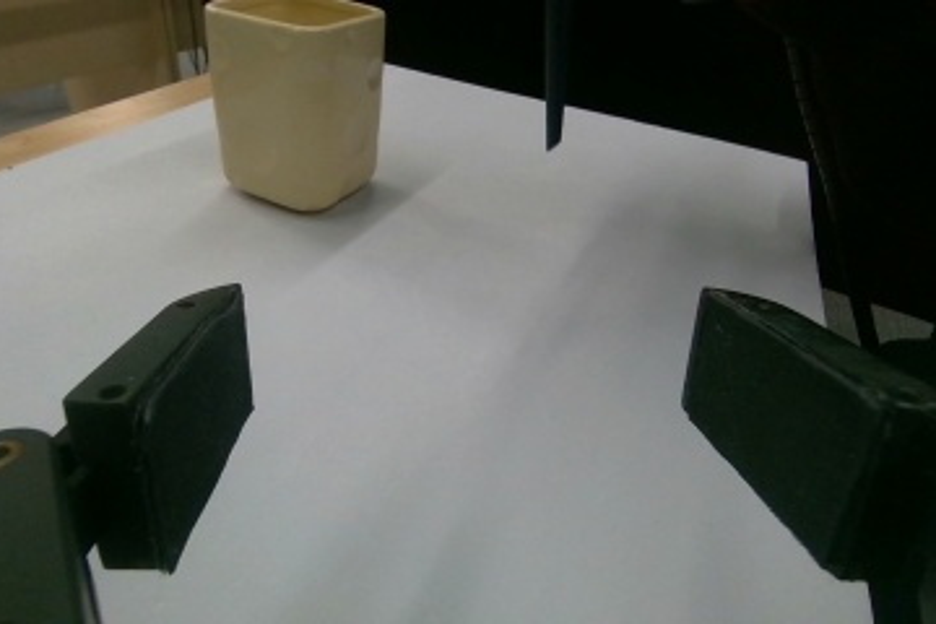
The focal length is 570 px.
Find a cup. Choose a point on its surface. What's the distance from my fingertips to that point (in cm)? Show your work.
Where the fingertips would meet: pixel (462, 344), depth ≈ 11.2 cm
Cup: pixel (292, 97), depth ≈ 30.7 cm
Forward = object depth − fingertip depth = 30.7 − 11.2 = 19.5 cm
Right of the fingertips ≈ -7.4 cm
Down from the fingertips ≈ -12.3 cm
Distance = √(forward² + right² + down²) = √(19.5² + (-7.4)² + (-12.3)²) = 24.2 cm
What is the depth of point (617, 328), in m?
0.291
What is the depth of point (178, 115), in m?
0.459
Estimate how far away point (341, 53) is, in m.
0.303
